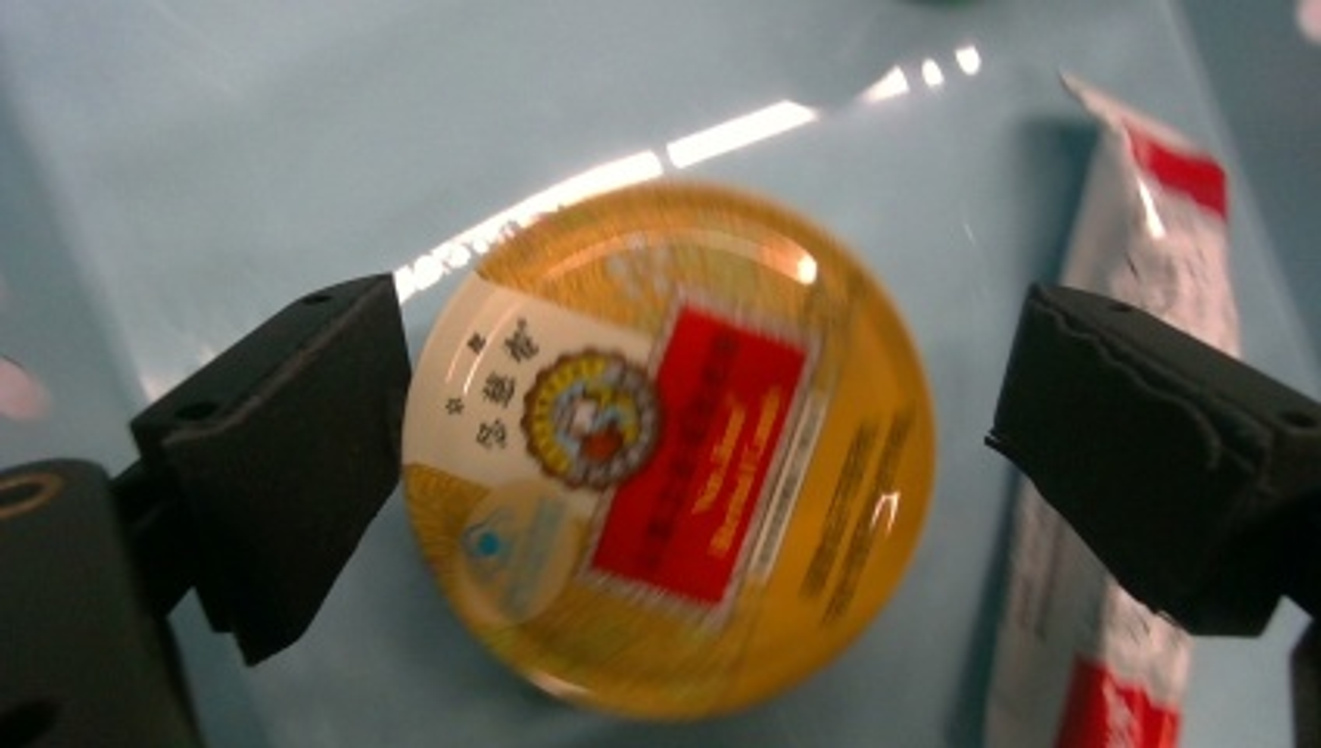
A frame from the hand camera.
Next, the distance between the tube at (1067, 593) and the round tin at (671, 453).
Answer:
Straight line: 6.8 centimeters.
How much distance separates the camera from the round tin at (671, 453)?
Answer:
8.1 centimeters from the camera.
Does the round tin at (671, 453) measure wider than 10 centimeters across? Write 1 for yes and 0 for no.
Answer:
0
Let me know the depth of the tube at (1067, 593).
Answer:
That's 10.2 centimeters.
